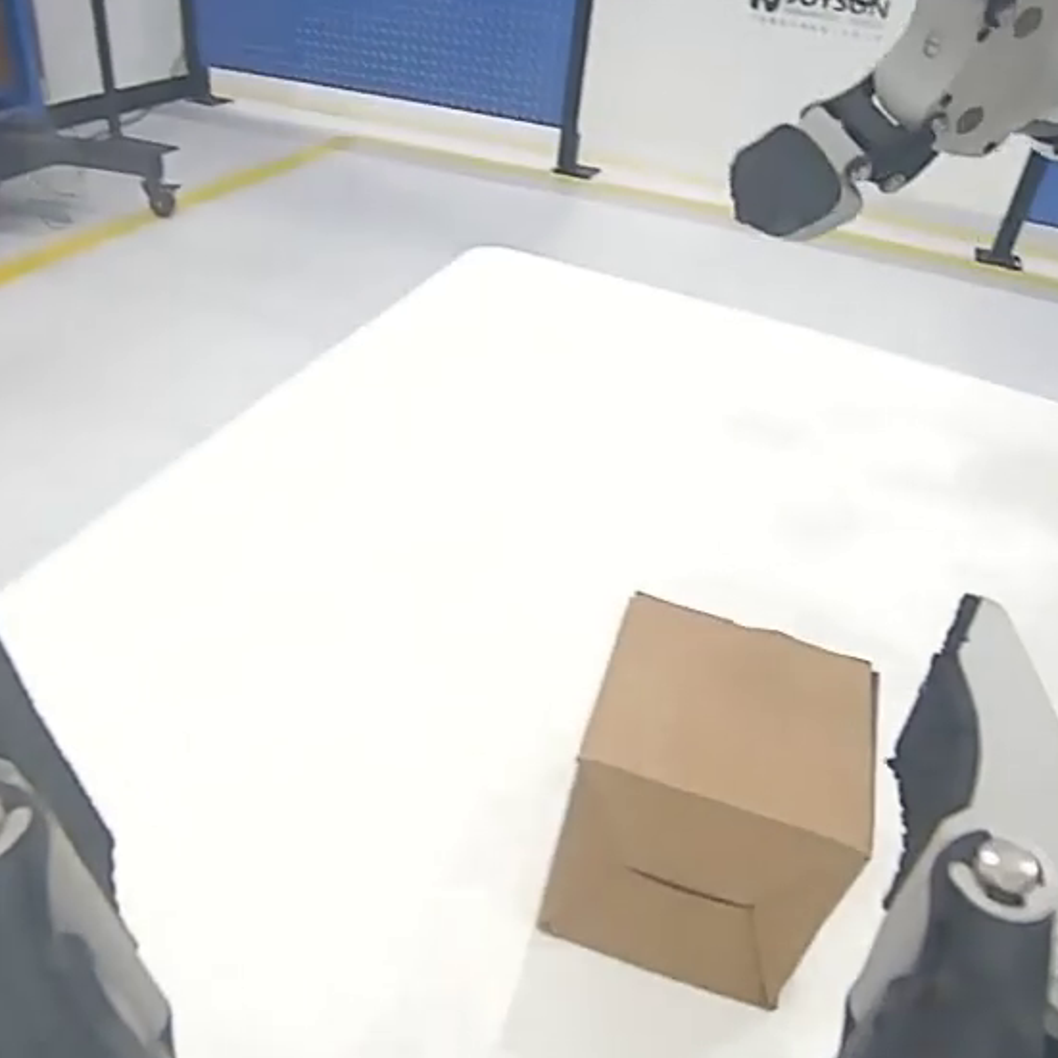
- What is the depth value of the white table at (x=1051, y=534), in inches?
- 20.9 in
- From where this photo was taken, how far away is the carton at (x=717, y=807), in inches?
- 9.2 in
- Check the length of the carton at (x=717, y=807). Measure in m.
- 0.110 m
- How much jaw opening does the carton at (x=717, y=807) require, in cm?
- 7.6 cm
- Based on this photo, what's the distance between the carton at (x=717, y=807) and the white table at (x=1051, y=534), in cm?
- 40.8 cm
